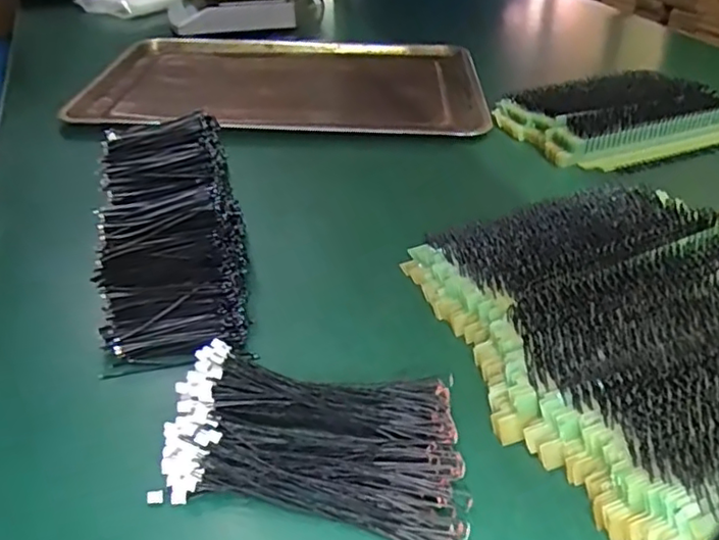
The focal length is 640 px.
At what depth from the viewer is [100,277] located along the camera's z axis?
0.516 meters

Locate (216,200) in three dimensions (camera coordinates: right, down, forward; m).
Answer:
(-0.121, -0.059, 0.541)

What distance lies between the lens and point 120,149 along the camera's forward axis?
608 mm

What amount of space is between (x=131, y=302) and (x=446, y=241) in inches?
11.36

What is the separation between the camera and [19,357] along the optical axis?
500 millimetres

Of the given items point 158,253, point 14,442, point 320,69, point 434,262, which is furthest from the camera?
point 320,69

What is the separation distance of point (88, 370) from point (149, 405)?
0.062 metres

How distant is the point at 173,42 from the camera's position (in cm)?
115.9

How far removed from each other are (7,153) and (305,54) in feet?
1.719

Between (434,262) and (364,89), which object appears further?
(364,89)

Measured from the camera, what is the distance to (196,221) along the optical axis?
528mm

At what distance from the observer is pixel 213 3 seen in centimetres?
111.8

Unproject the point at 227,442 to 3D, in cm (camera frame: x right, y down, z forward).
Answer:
(-8.5, 11.1, 41.3)

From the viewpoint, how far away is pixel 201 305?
0.509m

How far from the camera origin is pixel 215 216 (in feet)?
1.732

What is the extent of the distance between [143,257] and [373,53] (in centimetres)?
74.0

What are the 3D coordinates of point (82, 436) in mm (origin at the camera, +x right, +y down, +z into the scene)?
(-195, 117, 452)

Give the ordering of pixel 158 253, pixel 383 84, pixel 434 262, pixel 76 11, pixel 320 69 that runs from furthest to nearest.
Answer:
1. pixel 76 11
2. pixel 320 69
3. pixel 383 84
4. pixel 434 262
5. pixel 158 253

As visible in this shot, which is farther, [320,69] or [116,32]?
[116,32]

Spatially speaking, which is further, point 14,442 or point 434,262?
point 434,262

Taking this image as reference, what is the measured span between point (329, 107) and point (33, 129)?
41.2 centimetres

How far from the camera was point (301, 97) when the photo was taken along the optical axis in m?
0.976

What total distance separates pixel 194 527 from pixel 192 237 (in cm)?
22.8
